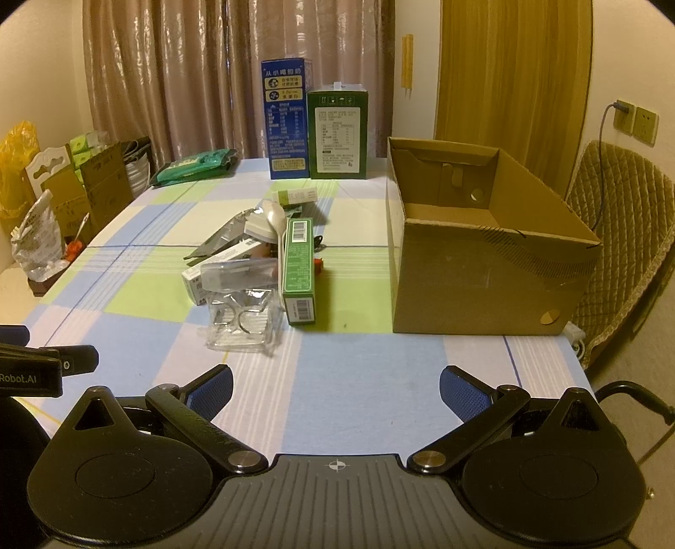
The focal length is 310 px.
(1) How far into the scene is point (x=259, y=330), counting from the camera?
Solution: 33.2 cm.
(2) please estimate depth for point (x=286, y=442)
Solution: It's 23.4 cm away.
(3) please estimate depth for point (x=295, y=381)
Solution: Estimated at 28.3 cm.
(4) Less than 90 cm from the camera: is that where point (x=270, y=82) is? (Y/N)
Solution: Y
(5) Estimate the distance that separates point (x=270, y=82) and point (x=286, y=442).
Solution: About 63.6 cm apart.
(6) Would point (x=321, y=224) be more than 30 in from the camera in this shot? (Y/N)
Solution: N
